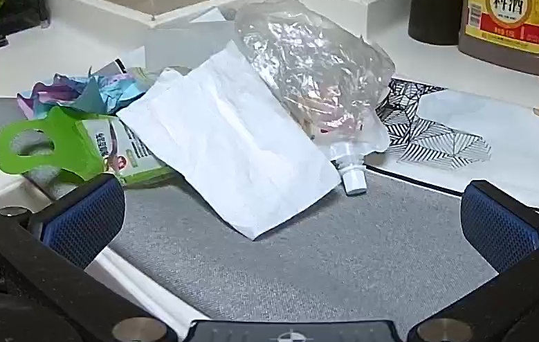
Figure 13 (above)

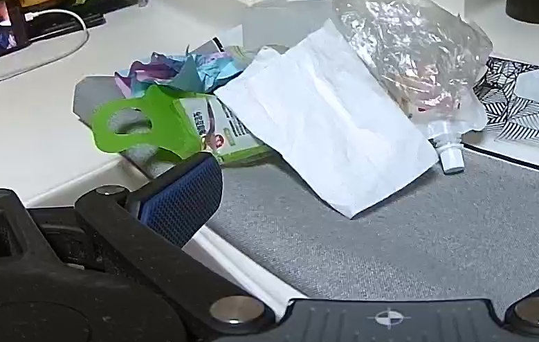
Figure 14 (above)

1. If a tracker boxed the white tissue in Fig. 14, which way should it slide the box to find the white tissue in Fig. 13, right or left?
Left.
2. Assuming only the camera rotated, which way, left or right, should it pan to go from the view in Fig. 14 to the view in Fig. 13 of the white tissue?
Right.
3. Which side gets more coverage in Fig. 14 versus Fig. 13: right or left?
Left.
